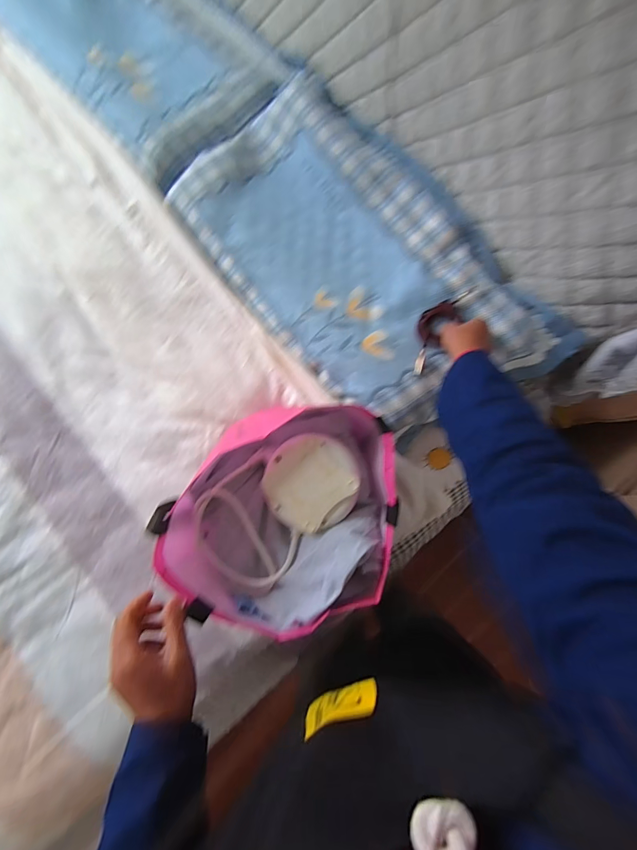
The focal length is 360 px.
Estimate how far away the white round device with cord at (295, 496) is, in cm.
45.6
